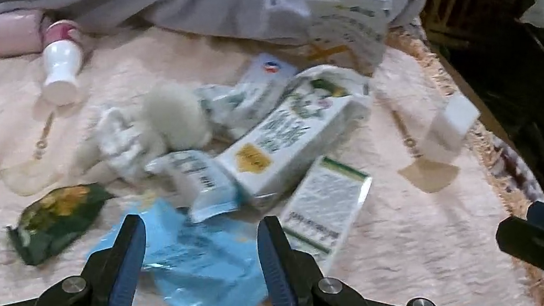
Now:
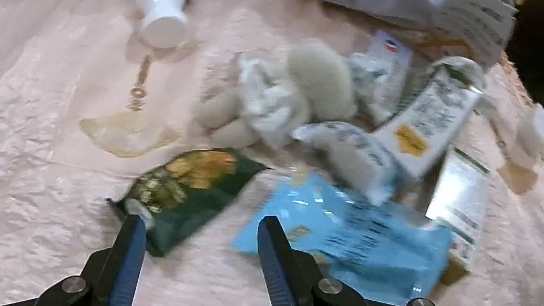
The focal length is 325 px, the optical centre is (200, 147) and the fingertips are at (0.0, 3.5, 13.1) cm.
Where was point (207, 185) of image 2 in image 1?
[69, 213]
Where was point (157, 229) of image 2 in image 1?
[33, 247]
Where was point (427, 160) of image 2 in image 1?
[270, 175]
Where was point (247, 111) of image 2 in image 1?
[103, 153]
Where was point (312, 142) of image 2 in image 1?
[160, 172]
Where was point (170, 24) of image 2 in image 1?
[61, 87]
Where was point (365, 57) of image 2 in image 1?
[221, 87]
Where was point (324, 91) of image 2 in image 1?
[172, 126]
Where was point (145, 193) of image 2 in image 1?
[26, 221]
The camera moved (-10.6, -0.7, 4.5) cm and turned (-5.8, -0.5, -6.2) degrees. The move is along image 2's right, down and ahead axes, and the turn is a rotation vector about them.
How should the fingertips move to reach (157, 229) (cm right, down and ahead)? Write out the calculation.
Same point in image 1: (33, 247)
Lens distortion: too large to triangulate
Estimated depth ≈ 17.5 cm
Right of the camera = (x - centre x) · depth / focal length = (157 - 200) · 17.5 / 325 = -2.3 cm
Down from the camera = (y - centre y) · depth / focal length = (229 - 147) · 17.5 / 325 = 4.4 cm
From the fingertips = (right, down, depth) - fingertips = (-2.3, 4.4, 17.5) - (0.0, 3.5, 13.1) = (-2.3, 0.9, 4.4) cm
Between the fingers? no
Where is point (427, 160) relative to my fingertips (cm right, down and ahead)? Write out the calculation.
Same point in image 1: (270, 175)
Lens distortion: too large to triangulate
Estimated depth ≈ 18.4 cm
Right of the camera ≈ 15.6 cm
Down from the camera ≈ 0.8 cm
From the fingertips = (right, down, depth) - fingertips = (15.6, 0.8, 18.4) - (0.0, 3.5, 13.1) = (15.6, -2.7, 5.3) cm
Between the fingers? no
